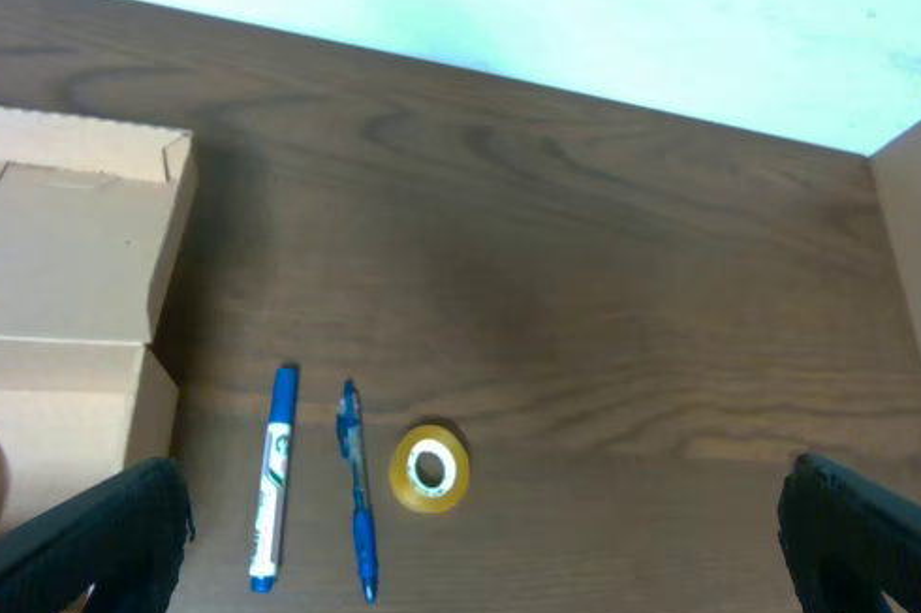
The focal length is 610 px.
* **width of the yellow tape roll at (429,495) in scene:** 54 mm
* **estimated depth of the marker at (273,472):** 395 mm
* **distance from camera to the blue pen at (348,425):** 427 mm
